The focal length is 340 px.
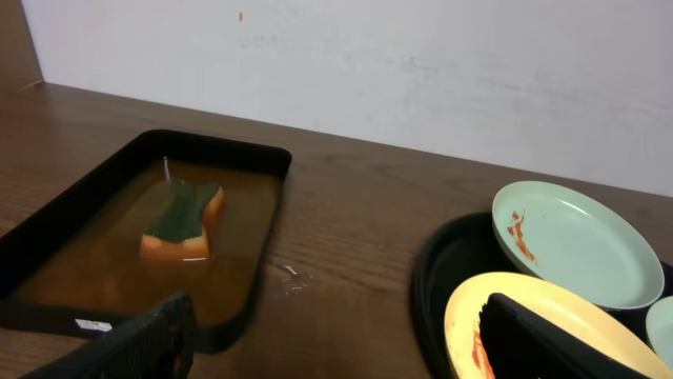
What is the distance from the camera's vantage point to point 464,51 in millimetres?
524

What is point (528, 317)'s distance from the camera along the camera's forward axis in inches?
3.00

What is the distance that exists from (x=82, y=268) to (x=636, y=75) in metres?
0.76

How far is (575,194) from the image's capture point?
448 millimetres

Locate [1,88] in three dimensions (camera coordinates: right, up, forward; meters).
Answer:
(-0.528, 0.158, 0.530)

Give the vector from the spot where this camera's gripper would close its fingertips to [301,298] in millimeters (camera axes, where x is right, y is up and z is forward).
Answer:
(-32, -60, 202)

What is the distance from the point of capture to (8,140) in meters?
0.43

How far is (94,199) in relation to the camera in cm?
33.4

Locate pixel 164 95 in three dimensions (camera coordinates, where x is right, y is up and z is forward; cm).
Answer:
(-30.4, 16.5, 59.1)

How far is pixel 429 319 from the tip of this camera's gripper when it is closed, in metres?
0.23

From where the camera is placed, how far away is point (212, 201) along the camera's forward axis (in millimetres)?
350

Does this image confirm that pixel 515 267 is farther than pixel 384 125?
No

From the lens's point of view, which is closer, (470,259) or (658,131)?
(470,259)

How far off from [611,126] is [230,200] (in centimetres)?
62.4

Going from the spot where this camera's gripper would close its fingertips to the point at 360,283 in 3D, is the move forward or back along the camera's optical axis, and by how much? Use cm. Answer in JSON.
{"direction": "forward", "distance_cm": 22.8}

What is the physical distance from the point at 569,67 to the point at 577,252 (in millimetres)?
305

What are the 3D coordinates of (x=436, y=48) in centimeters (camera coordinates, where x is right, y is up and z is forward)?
(15.0, 21.8, 52.4)

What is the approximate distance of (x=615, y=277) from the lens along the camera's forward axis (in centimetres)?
37.0

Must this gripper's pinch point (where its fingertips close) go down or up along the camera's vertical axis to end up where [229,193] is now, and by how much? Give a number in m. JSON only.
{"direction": "up", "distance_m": 0.030}

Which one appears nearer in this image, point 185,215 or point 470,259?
point 185,215

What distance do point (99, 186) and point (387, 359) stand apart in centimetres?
31.9

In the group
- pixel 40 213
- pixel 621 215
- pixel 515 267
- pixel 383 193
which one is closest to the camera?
pixel 40 213

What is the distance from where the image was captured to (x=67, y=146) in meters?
0.44

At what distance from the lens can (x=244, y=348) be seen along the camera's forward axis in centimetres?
25.0

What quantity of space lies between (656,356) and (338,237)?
29.1cm

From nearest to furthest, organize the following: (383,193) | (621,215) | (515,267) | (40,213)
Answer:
(40,213) → (515,267) → (383,193) → (621,215)
